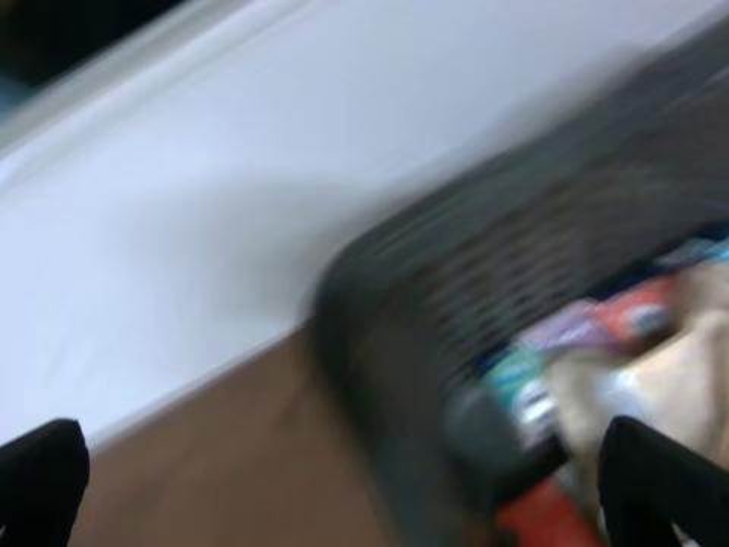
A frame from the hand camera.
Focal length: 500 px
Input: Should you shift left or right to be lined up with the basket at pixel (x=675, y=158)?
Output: right
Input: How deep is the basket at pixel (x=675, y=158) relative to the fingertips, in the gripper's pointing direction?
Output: roughly 0.312m
